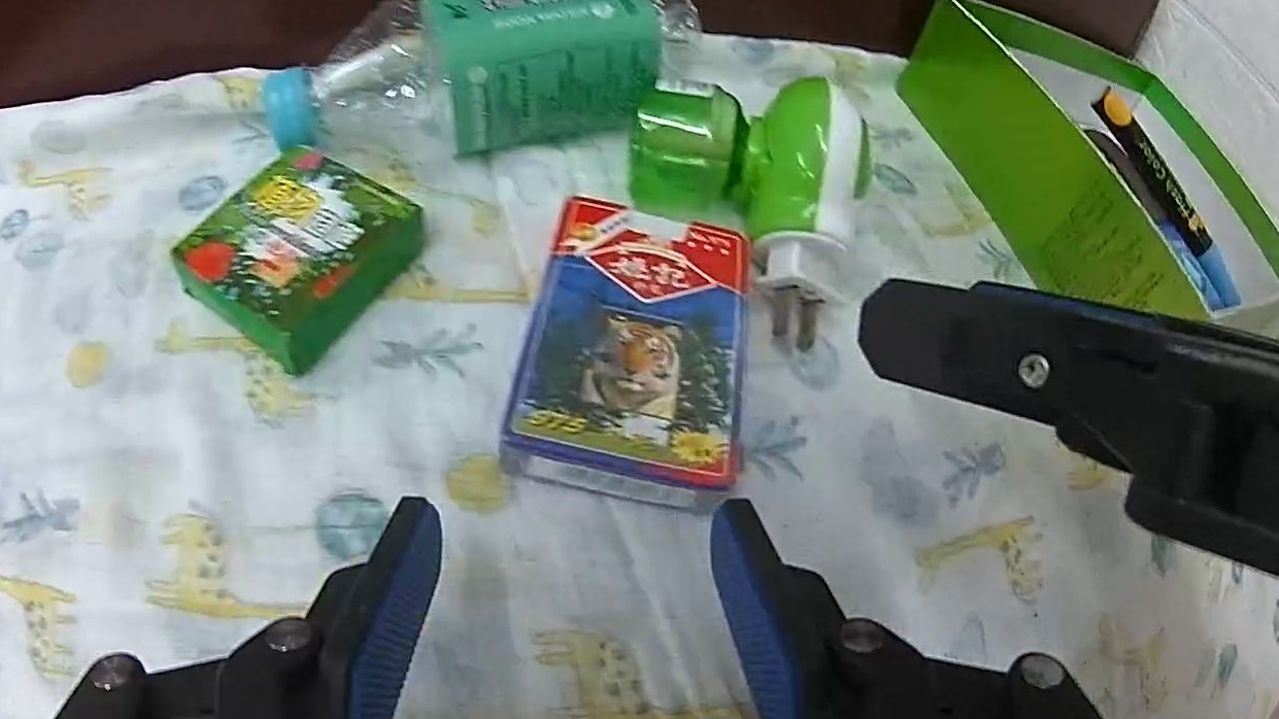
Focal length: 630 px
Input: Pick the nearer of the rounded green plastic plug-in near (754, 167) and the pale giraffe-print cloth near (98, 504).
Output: the pale giraffe-print cloth
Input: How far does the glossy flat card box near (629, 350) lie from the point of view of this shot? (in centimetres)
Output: approximately 16.1cm
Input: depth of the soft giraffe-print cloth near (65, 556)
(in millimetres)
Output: approximately 123mm
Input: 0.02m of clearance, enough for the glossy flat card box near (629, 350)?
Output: no
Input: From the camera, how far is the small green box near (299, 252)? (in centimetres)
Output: approximately 16.5cm
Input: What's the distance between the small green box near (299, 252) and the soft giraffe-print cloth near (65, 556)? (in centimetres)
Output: approximately 11.3cm
